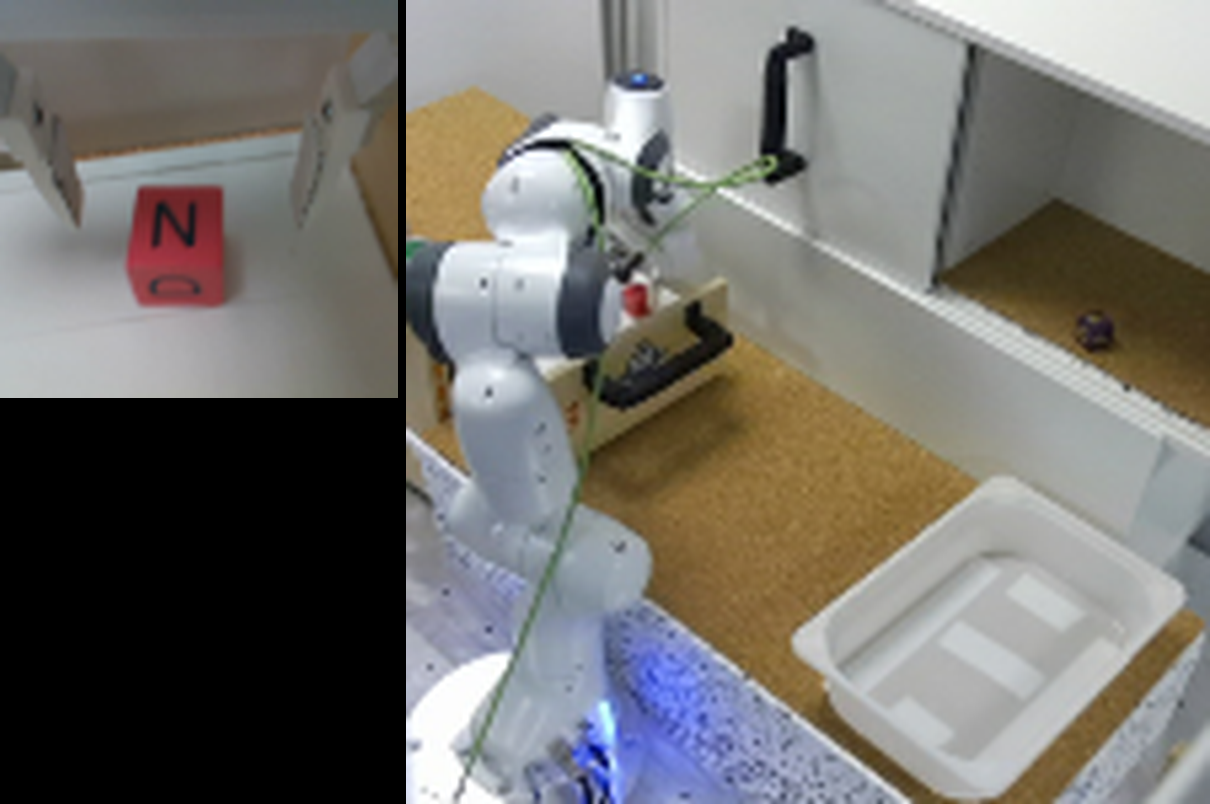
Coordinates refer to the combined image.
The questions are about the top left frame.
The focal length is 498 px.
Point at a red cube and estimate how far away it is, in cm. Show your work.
Pixel: (172, 244)
Opposite edges: (175, 187), (175, 301)
Size in the image = 301 - 187 = 114 px
Actual size ~ 4.7 cm
Distance from the camera = focal length * actual size / size in the image = 498 * 4.7 / 114 = 20.5 cm
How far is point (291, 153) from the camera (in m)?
0.261
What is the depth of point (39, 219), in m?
0.248
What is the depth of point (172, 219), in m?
0.199
